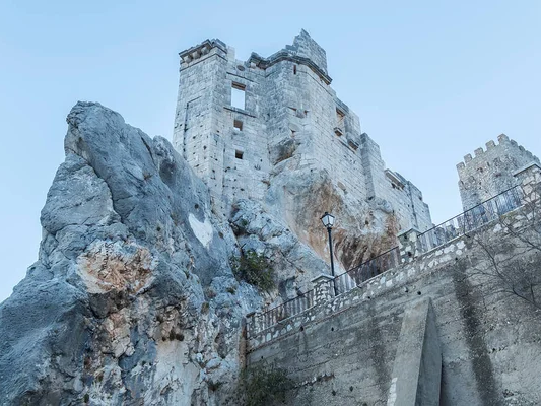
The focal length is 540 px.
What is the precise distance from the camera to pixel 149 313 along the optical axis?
1232 centimetres

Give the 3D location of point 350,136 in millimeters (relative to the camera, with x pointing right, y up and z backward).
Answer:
(3792, 3144, -25339)

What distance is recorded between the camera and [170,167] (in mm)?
16264

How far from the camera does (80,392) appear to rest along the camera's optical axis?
1053cm

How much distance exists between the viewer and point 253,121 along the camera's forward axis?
74.1 ft

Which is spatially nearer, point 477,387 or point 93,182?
point 477,387

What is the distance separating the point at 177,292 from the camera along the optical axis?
12.8 m

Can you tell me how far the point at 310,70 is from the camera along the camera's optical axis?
967 inches

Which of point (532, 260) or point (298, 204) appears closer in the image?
point (532, 260)

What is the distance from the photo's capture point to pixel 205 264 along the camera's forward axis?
15309 millimetres

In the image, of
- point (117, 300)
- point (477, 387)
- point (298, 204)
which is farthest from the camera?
point (298, 204)

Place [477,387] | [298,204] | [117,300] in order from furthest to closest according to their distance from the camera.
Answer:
[298,204], [117,300], [477,387]

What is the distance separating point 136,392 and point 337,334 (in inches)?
183

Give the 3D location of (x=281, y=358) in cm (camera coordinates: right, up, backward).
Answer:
(28, -389, -1341)

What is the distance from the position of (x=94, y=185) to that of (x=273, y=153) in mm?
9760

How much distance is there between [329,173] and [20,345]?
13810 millimetres

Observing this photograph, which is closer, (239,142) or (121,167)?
(121,167)

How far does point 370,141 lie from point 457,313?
16.3 metres

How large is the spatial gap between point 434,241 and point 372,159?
7752 millimetres

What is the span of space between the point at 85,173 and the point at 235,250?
571 centimetres

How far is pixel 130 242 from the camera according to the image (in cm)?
1268

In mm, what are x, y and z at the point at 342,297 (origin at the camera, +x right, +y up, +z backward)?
(1744, -2295, -12969)

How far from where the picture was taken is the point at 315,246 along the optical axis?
20.3m
